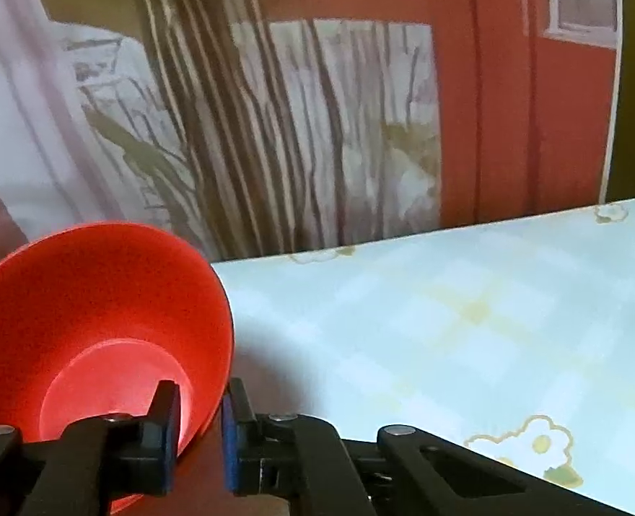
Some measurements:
Query: Say the depth of the surface at (x=449, y=61). Use mm. No need to be exact. Format: JSON
Result: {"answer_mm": 252}
Query: How far back from the lens is the surface at (x=394, y=43) (mm)? No need to be exact. Format: JSON
Result: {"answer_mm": 247}
Query: How much depth separates the surface at (x=594, y=453) from the surface at (x=465, y=86) (mm)? No need to be exact. Format: JSON
Result: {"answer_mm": 87}
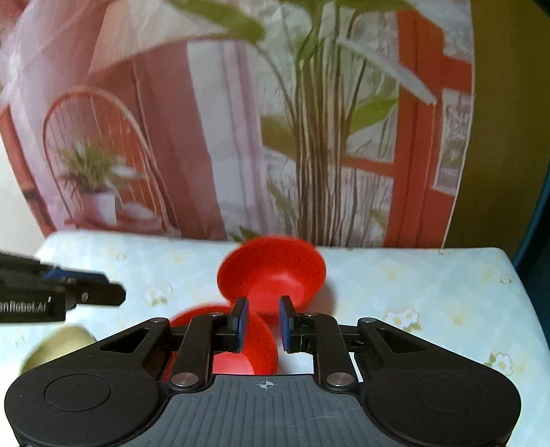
Query: Say the depth of the surface at (x=259, y=111). Use mm. No need to be exact. Format: JSON
Result: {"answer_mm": 350}
Query: How far back from the lens is the surface at (x=220, y=244) (mm)? No need to be exact. Format: JSON
Result: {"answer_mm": 433}
Query: How much depth separates the surface at (x=339, y=152) from the surface at (x=157, y=173) (mm)? No need to be exact. Format: JSON
Result: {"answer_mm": 104}
